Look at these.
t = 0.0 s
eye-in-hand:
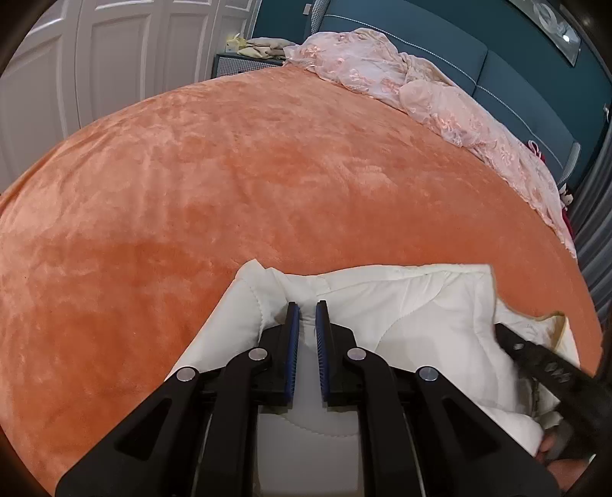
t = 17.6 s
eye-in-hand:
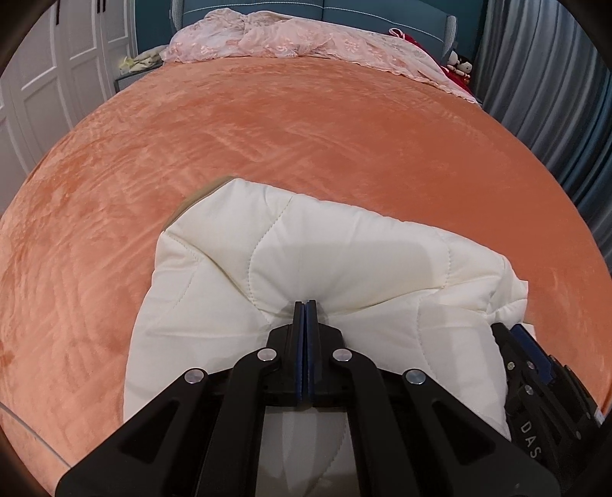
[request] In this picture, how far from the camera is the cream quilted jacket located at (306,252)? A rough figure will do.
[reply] 0.12 m.
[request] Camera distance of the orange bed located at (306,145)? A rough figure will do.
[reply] 0.29 m.
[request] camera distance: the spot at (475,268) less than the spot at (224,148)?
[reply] Yes.
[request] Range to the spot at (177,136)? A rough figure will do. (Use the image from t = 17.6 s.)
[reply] 0.29 m.
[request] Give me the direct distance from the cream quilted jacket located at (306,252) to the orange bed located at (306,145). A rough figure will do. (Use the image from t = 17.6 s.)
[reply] 0.22 m.
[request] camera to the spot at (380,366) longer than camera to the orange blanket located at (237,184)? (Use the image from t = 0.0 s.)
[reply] No.
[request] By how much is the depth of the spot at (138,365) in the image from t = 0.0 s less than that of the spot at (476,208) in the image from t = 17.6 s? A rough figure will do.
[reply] 0.18 m.
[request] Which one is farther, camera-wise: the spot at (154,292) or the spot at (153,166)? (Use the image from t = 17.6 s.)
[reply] The spot at (153,166).
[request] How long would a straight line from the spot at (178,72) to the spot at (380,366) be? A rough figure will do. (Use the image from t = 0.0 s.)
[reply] 1.35 m.
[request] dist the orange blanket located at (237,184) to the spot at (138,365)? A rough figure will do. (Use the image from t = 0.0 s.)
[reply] 0.15 m.
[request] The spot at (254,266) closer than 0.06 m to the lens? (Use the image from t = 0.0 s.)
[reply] No.
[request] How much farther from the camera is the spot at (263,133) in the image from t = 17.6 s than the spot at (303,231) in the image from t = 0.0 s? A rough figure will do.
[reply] 0.14 m.
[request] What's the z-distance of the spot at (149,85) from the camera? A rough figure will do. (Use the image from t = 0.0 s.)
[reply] 0.69 m.
